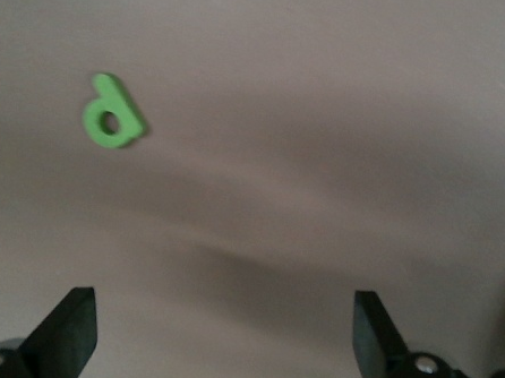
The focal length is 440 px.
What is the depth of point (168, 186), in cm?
21.6
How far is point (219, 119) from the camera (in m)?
0.21
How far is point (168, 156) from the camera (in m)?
0.21
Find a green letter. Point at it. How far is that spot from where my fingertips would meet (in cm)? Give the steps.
Where the fingertips would meet: pixel (228, 300), depth ≈ 16.4 cm
Green letter: pixel (114, 104), depth ≈ 20.0 cm
Ahead = object depth − fingertip depth = 20.0 − 16.4 = 3.6 cm
Right of the fingertips ≈ -5.4 cm
Down from the fingertips ≈ -7.6 cm
Total distance = √(ahead² + right² + down²) = √(3.6² + (-5.4)² + (-7.6)²) = 10.0 cm
